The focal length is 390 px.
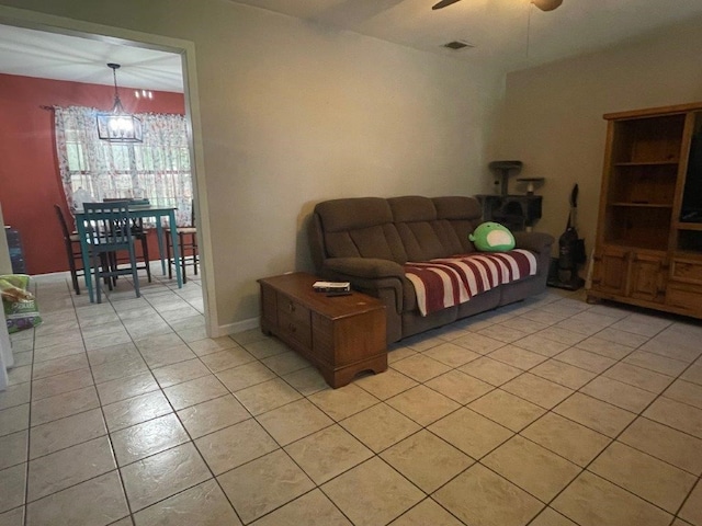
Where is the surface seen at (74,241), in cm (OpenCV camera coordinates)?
(-298, -23, 425)

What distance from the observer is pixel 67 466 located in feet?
5.42

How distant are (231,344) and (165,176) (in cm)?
378

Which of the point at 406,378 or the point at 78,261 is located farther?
the point at 78,261

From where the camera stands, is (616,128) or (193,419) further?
(616,128)

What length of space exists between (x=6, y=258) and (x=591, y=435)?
4989mm

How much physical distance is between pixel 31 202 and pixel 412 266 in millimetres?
4738

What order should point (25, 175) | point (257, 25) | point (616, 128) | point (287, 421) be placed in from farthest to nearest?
1. point (25, 175)
2. point (616, 128)
3. point (257, 25)
4. point (287, 421)

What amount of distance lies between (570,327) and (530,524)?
7.02ft

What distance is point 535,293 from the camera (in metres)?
3.73

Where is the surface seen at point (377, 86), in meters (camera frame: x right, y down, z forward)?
(0.24, -1.61, 3.59)

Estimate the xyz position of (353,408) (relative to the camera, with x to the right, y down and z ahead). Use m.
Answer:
(0.01, 0.75, 2.04)

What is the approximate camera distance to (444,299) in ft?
9.36

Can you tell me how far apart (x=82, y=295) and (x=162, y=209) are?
4.05 ft

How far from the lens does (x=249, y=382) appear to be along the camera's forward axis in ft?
7.61

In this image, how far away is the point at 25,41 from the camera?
3.43 metres

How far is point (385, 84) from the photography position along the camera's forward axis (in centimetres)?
365

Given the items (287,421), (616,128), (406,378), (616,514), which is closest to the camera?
(616,514)

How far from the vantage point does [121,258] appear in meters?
5.20

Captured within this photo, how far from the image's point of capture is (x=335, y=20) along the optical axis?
3.08 metres

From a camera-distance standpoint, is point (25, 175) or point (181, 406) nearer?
point (181, 406)

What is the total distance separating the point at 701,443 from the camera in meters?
1.74

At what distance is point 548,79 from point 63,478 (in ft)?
16.8
